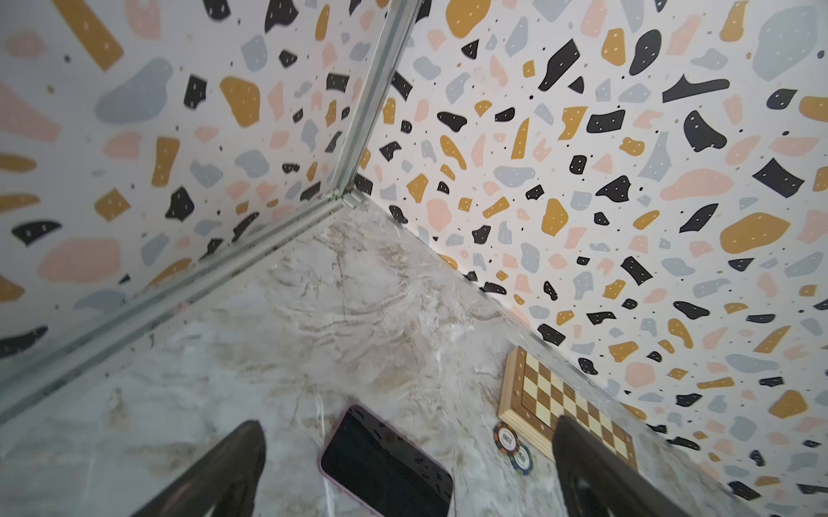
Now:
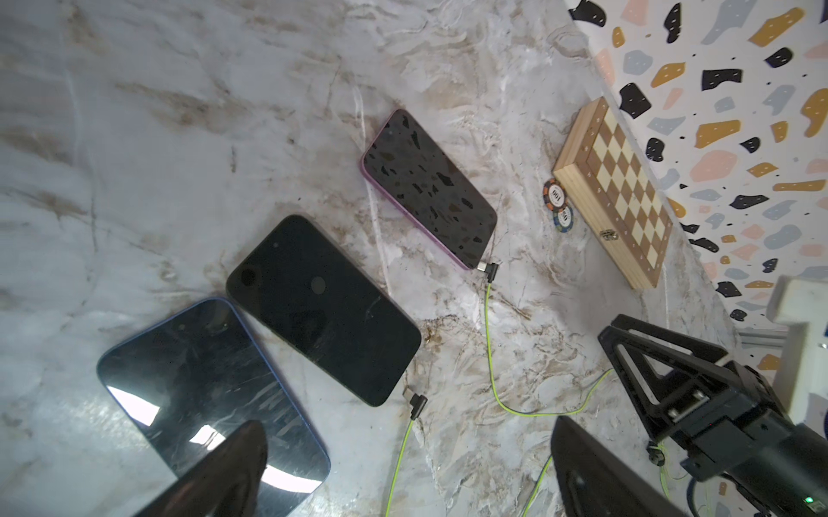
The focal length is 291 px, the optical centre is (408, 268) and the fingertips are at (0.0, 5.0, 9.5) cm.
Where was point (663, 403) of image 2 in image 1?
out of view
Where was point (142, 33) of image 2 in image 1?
[161, 404]
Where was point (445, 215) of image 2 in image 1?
[400, 495]
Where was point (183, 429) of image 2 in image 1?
out of view
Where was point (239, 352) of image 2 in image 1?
out of view
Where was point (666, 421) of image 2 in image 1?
out of view
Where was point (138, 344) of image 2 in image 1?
out of view
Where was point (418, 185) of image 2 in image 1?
[372, 470]
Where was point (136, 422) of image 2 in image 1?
out of view
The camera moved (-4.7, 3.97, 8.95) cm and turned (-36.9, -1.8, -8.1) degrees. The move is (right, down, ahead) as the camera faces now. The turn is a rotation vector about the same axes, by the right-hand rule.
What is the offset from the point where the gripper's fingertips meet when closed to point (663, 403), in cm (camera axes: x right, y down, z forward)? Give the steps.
Match in image 1: out of view, so can't triangulate
Estimated depth ≈ 21.6 cm
Right of the camera ≈ 19.0 cm
Down from the camera ≈ 9.4 cm
Offset = (right, down, depth) - fingertips = (19.0, 9.4, 21.6) - (0.0, 5.0, 9.5) = (19.0, 4.4, 12.1) cm
If I closed now, would that point be between the fingertips? no
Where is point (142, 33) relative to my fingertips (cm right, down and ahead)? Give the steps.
Match in image 1: (161, 404)
Lens distortion: small, but non-square pixels can throw off triangulation
Estimated depth ≈ 17.7 cm
Right of the camera ≈ -16.2 cm
Down from the camera ≈ -13.5 cm
Offset = (right, down, depth) - fingertips = (-16.2, -13.5, 17.7) - (0.0, 5.0, 9.5) = (-16.2, -18.5, 8.2) cm
If I closed now, would that point be between the fingertips? no
